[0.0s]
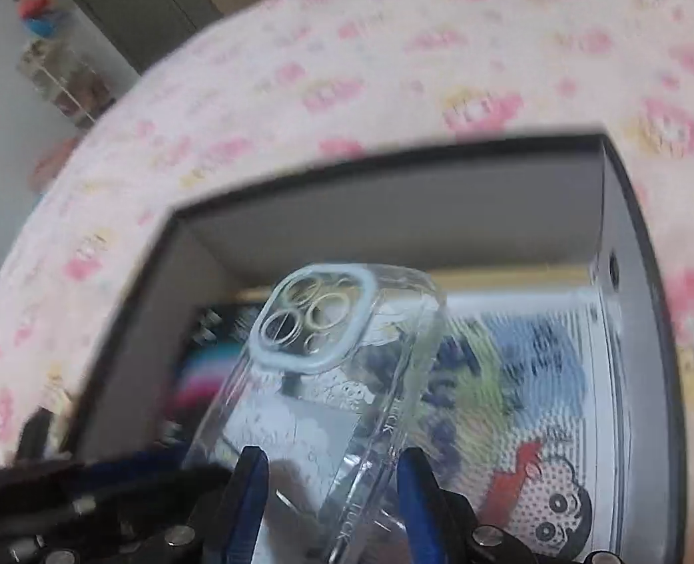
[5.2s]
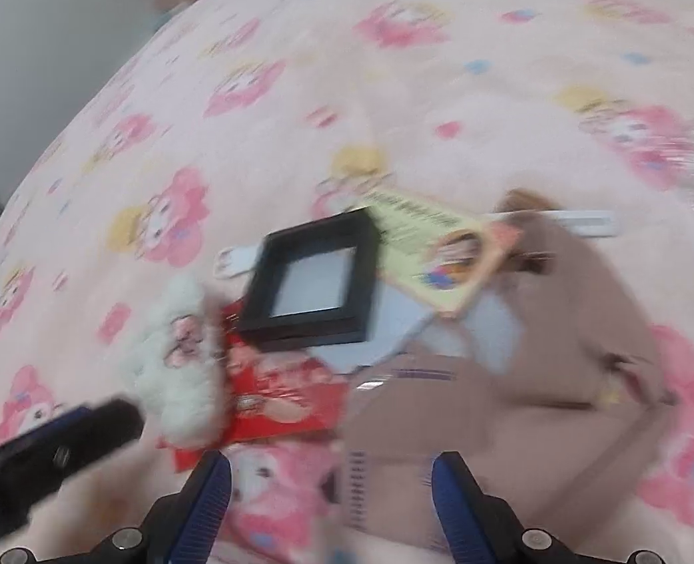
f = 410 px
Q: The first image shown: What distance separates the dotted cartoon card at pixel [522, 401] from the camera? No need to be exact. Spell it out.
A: Seventeen centimetres.
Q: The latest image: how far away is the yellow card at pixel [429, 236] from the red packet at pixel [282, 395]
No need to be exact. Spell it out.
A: Eleven centimetres.
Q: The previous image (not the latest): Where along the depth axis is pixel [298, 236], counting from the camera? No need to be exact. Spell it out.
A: Twenty-nine centimetres.
